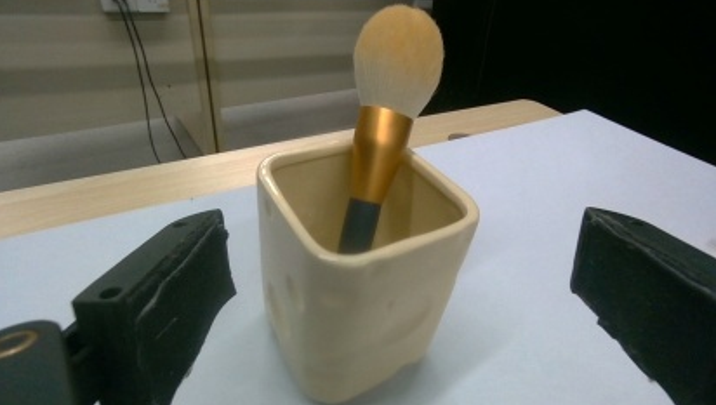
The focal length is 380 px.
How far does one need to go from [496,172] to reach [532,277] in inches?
5.93

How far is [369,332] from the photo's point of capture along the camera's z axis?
161 millimetres

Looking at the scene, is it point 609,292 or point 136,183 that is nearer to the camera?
point 609,292

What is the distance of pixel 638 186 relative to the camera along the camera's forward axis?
420mm

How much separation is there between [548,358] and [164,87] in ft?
4.461

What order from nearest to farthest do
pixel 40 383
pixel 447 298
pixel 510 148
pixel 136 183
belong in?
pixel 40 383, pixel 447 298, pixel 136 183, pixel 510 148

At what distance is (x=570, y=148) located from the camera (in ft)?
1.575

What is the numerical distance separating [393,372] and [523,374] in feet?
0.267

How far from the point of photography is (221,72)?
1360 millimetres

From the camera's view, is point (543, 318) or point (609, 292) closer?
point (609, 292)

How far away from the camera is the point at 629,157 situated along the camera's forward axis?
0.478 metres

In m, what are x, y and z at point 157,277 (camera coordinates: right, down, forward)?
(-0.035, 0.013, 0.065)

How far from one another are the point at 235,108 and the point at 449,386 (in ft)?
4.962

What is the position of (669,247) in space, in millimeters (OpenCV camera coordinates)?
(60, 9, 71)

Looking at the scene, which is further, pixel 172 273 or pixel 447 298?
pixel 447 298

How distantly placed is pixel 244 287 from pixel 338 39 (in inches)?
58.71

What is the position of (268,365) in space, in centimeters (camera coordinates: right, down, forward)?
(-5.0, 9.1, 21.1)

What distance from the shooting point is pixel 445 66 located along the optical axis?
4.582ft

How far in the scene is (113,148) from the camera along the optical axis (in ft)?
4.336

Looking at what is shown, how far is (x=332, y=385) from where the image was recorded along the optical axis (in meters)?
0.184

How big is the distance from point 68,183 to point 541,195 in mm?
456

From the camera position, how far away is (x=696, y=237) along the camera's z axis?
0.352 metres

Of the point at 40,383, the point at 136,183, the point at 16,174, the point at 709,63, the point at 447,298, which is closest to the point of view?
the point at 40,383
